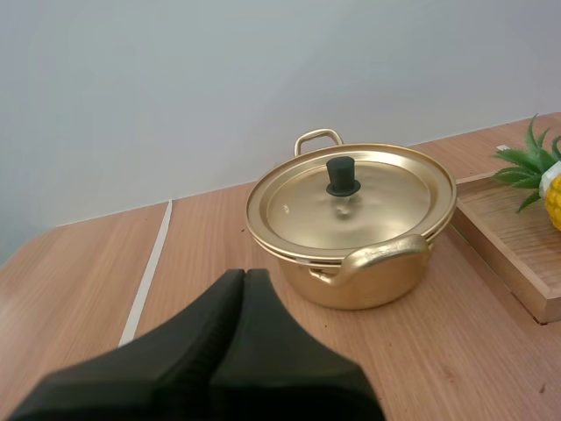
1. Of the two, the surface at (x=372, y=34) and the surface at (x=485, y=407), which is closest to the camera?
surface at (x=485, y=407)
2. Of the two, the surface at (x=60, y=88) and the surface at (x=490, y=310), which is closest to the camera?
surface at (x=490, y=310)
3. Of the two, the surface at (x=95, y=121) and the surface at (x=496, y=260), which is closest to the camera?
surface at (x=496, y=260)
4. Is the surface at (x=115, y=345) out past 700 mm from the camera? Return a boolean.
false
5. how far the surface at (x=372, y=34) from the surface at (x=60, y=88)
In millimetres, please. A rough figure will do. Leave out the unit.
388
